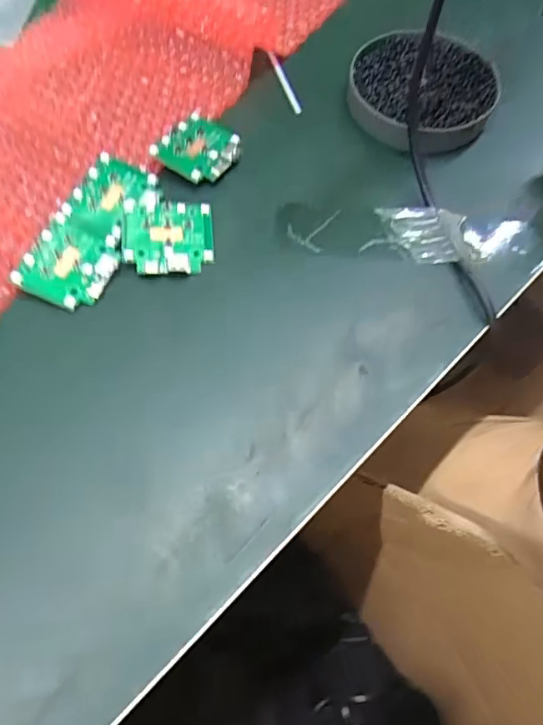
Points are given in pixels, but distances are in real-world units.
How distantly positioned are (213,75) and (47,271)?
217 mm

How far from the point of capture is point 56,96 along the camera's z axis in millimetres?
409

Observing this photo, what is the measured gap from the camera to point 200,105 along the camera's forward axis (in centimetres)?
41.2

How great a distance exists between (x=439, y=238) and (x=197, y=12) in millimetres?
261

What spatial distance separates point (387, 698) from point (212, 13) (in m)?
0.796

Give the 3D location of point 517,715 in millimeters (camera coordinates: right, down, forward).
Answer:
(205, 293, 446)

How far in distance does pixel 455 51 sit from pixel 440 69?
2.5 cm

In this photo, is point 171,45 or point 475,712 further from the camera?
point 475,712

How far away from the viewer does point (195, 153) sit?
386mm

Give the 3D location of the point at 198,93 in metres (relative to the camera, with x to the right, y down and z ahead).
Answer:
(-0.059, -0.215, 0.417)

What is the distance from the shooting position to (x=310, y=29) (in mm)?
460

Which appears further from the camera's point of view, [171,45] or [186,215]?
[171,45]

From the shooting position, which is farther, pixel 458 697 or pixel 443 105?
pixel 458 697

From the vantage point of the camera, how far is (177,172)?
37.8cm

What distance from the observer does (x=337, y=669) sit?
743 millimetres

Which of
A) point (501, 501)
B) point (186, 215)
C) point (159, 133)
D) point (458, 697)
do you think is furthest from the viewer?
point (458, 697)

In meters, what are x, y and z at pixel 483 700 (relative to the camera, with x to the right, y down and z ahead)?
(0.201, 0.320, 0.509)

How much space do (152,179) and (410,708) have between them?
710mm

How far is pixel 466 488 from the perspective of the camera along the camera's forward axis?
516 millimetres

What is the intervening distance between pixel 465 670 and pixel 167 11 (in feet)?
2.137

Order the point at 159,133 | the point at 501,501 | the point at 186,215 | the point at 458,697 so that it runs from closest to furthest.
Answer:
the point at 186,215, the point at 159,133, the point at 501,501, the point at 458,697

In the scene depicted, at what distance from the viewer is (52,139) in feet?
1.247

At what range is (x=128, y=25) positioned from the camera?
43.6cm
